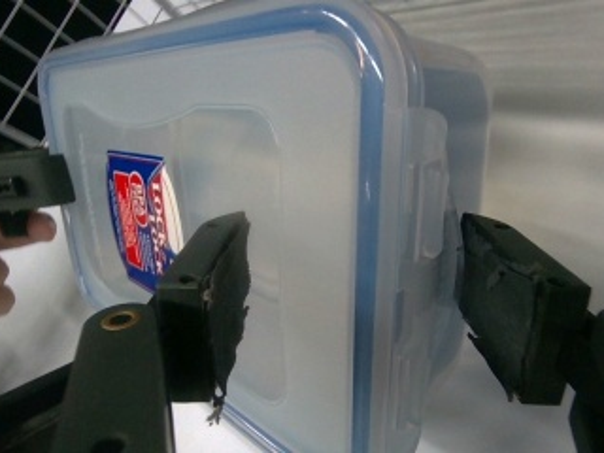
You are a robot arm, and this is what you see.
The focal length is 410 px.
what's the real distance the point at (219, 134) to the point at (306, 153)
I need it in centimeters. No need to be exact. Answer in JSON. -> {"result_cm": 3}
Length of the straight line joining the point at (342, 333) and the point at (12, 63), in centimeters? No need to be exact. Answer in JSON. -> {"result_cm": 31}
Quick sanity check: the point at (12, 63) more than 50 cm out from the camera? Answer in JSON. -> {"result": false}
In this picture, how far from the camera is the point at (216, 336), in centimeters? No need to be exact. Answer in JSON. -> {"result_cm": 7}
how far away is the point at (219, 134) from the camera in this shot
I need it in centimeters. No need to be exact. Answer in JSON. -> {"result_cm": 10}
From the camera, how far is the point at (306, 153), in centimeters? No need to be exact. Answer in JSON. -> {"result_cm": 8}
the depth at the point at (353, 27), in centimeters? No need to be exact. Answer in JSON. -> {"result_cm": 7}
